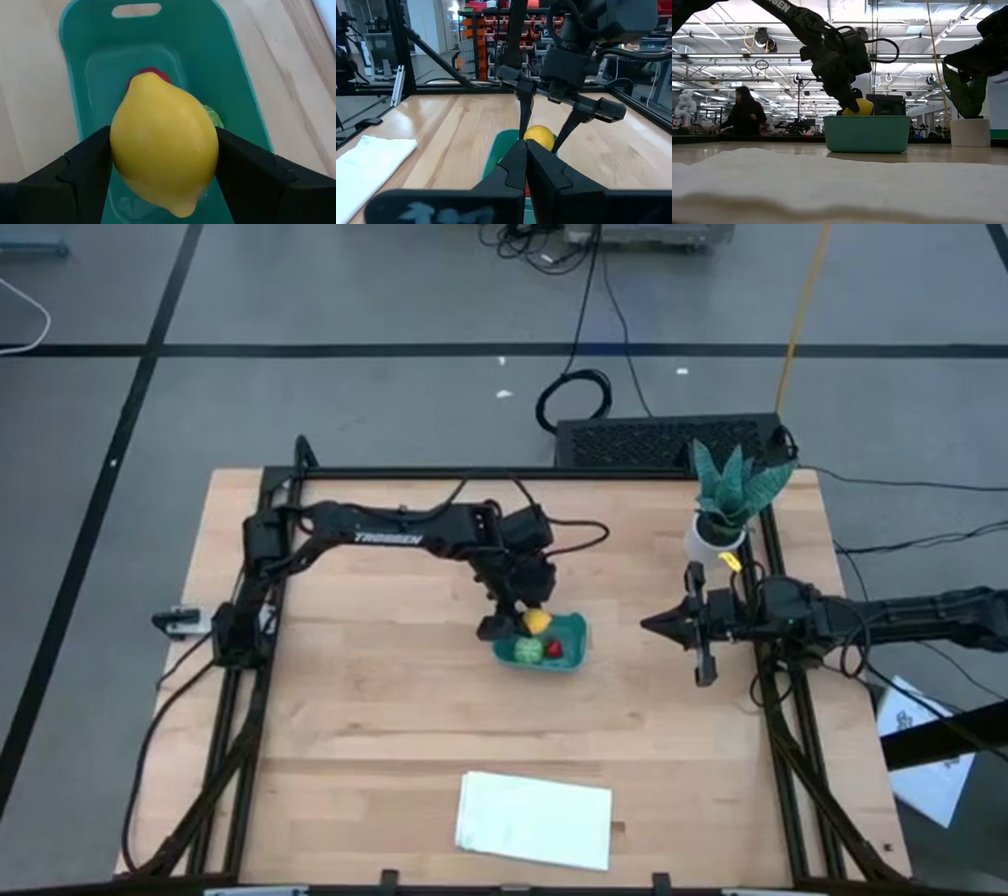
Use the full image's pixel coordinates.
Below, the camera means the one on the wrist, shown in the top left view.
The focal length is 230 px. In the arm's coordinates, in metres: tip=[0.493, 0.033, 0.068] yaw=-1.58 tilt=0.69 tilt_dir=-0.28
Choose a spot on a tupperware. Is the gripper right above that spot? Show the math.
Tupperware: at (77, 75)
Going straight down, the gripper lands at: (164, 138)
Error right in the picture ≈ -0.045 m
Error up in the picture ≈ 0.045 m
Picture right, in the arm's axes = (cos(yaw), sin(yaw)) = (cos(-1.58), sin(-1.58)) = (-0.009, -1.000)
Picture up, in the arm's axes = (-sin(yaw), cos(yaw)) = (1.000, -0.009)
Move = error right · picture right + error up · picture up = -0.045 · (-0.009, -1.000) + 0.045 · (1.000, -0.009) = (0.045, 0.045) m
Goal = tip + move = (0.493, 0.033) + (0.045, 0.045) = (0.538, 0.078) m
Length of the move = √(0.045² + 0.045²) = 0.064 m
Lined up (within 0.02 m)? 0.064 ≥ 0.02, so no
